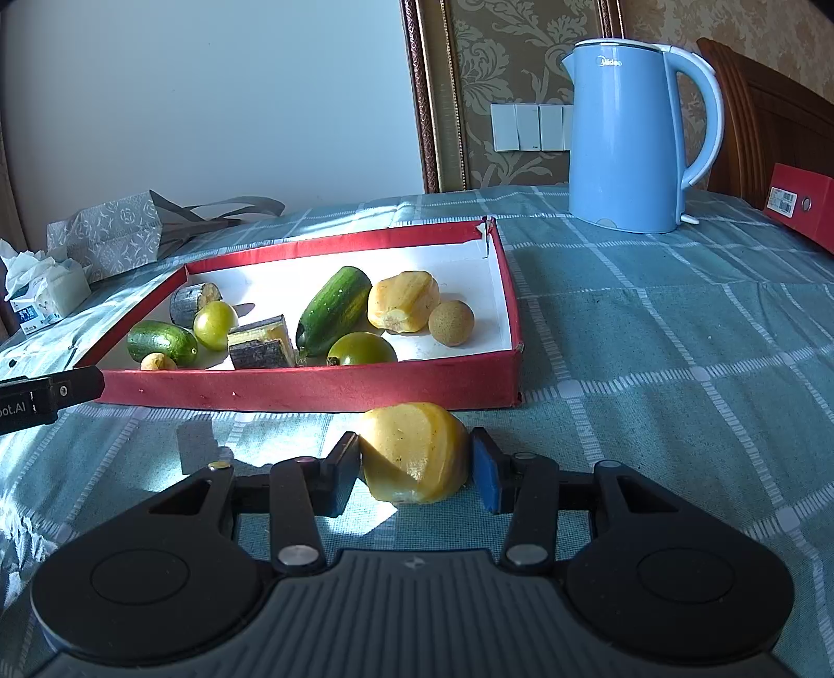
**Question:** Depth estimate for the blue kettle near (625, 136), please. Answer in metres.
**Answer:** 0.343 m.

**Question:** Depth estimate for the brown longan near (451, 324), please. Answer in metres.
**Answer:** 0.223 m.

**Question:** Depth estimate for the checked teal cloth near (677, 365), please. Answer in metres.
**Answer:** 0.195 m.

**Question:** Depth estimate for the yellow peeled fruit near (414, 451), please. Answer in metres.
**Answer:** 0.127 m.

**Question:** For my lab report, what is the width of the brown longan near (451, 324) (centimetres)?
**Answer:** 2.7 cm.

